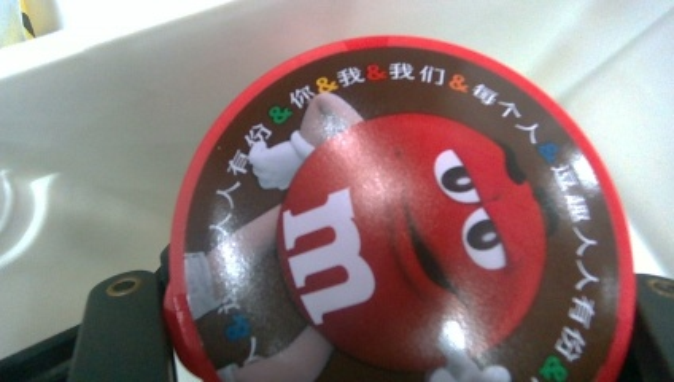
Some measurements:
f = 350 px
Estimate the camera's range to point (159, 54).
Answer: Relative to the camera, point (159, 54) sits at a depth of 0.054 metres.
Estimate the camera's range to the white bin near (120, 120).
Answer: Relative to the camera, the white bin near (120, 120) sits at a depth of 0.061 metres.
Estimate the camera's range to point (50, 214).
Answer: Relative to the camera, point (50, 214) sits at a depth of 0.074 metres.
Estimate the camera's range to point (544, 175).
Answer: Relative to the camera, point (544, 175) sits at a depth of 0.047 metres.
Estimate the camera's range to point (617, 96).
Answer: Relative to the camera, point (617, 96) sits at a depth of 0.111 metres.
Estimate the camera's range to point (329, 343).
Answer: Relative to the camera, point (329, 343) sits at a depth of 0.042 metres.
